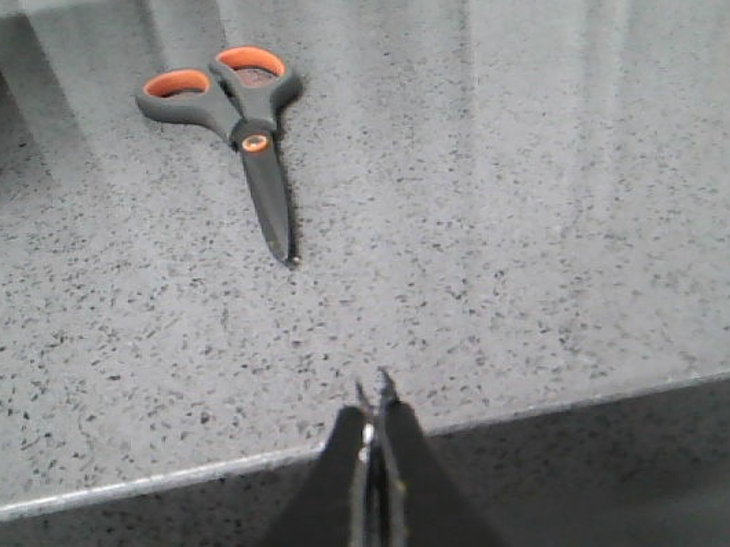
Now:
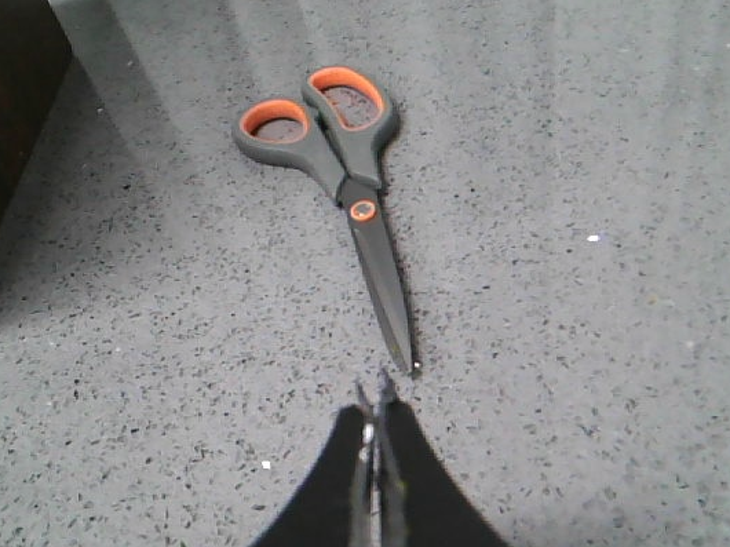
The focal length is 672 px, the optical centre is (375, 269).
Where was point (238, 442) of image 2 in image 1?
[102, 329]
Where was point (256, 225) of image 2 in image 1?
[149, 166]
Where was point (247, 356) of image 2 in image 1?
[122, 262]
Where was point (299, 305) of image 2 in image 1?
[183, 221]
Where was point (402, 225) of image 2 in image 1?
[295, 159]
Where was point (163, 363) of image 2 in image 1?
[33, 272]
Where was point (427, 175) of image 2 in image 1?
[323, 124]
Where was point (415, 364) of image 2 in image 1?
[294, 258]
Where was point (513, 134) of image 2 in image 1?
[407, 93]
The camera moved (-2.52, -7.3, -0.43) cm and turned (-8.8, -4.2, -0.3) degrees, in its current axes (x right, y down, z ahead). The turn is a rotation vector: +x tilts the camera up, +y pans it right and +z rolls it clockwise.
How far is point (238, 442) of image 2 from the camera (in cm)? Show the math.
Same point in image 1: (102, 329)
Lens distortion: small
With the camera's turn undone = (102, 329) rotated by (8.8, 4.2, 0.3) degrees = (158, 224)
Shift in y = 224 − 442 = -218 px
Pixels from centre = 224 − 269 = -45 px
Depth = (focal length × move down − pixels from centre × move ahead) / shift = (672 × (-7.3) − (-45) × (-0.43)) / (-218) = (-4905.6 − 19.35) / (-218) = -4924.95 / (-218) = 22.6 cm
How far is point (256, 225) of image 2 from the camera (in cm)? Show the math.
Same point in image 1: (149, 166)
Lens distortion: small
With the camera's turn undone = (149, 166) rotated by (8.8, 4.2, 0.3) degrees = (196, 59)
Shift in y = 59 − 225 = -166 px
Pixels from centre = 59 − 269 = -210 px
Depth = (focal length × move down − pixels from centre × move ahead) / shift = (672 × (-7.3) − (-210) × (-0.43)) / (-166) = (-4905.6 − 90.3) / (-166) = -4995.9 / (-166) = 30.1 cm
